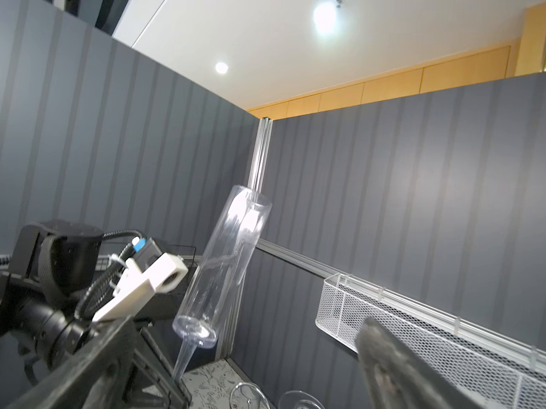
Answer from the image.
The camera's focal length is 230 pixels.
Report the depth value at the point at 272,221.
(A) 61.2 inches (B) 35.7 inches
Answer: B
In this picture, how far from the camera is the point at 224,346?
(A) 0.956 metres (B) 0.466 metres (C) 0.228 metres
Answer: A
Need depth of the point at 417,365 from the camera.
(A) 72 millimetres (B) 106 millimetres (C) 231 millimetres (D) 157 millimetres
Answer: A
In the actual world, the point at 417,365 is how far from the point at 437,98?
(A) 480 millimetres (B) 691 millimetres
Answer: B
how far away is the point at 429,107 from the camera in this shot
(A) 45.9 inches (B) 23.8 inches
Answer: B
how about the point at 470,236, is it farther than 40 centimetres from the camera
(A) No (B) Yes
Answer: B
